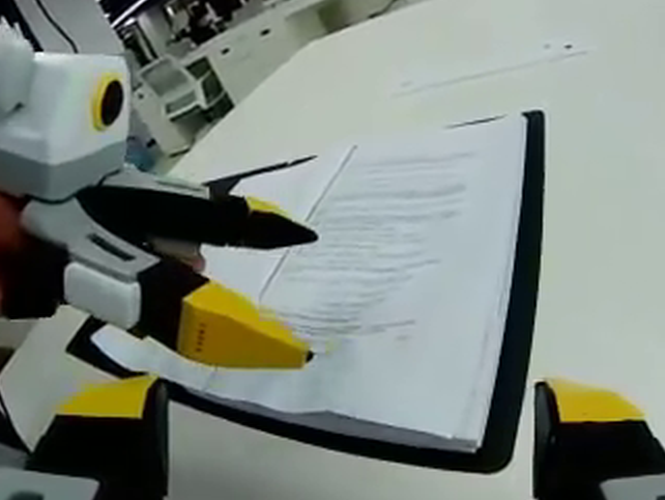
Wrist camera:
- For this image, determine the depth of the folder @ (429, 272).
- Roughly 27.3cm.
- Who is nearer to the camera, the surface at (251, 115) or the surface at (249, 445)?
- The surface at (249, 445).
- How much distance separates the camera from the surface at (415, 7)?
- Roughly 95.9cm.
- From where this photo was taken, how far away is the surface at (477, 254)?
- Roughly 26.5cm.
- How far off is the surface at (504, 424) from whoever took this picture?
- Roughly 18.5cm.
